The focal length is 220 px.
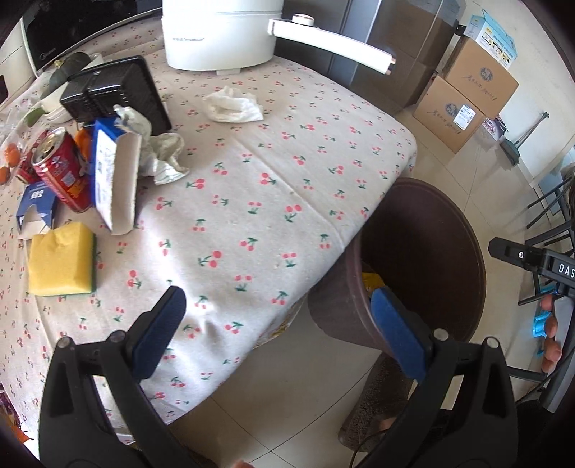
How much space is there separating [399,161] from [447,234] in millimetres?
175

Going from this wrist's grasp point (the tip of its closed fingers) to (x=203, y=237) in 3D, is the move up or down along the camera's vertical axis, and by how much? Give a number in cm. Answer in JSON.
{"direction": "up", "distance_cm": 2.6}

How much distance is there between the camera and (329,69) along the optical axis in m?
0.44

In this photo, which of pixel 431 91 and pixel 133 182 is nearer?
pixel 133 182

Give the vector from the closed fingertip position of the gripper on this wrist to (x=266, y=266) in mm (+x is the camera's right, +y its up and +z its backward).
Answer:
(-8, 5, -33)

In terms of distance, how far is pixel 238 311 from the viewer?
0.476ft

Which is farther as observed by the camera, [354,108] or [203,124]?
[354,108]

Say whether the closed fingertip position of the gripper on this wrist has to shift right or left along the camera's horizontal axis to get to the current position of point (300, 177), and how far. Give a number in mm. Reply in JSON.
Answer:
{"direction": "right", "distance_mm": 22}

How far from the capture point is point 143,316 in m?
0.07

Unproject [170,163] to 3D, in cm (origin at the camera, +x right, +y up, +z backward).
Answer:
(-9.4, 5.5, -17.2)

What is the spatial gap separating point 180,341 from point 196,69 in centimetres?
38.4

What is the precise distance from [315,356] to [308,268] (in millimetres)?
365

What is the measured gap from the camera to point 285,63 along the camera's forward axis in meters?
0.36

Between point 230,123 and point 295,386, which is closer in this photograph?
point 230,123

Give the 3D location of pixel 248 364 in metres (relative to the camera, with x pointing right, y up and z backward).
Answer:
(-0.061, -0.289, -0.397)

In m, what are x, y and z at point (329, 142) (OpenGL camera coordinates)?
(0.061, 0.100, -0.245)

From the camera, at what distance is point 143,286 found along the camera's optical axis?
15.5 cm

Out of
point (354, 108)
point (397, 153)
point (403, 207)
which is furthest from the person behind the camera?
point (403, 207)

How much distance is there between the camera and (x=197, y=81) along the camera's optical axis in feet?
0.95

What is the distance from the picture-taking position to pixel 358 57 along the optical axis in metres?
0.25

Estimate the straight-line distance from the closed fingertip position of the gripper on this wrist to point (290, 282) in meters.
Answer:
0.03

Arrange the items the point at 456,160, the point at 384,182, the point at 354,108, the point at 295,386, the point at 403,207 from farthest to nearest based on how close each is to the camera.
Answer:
the point at 456,160 > the point at 295,386 > the point at 403,207 > the point at 354,108 > the point at 384,182

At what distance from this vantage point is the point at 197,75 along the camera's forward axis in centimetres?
30.3

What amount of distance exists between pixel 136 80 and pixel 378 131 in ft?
1.00

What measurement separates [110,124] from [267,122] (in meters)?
0.18

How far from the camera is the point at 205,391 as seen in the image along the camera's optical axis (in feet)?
0.50

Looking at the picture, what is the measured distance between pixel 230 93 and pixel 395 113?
0.98 m
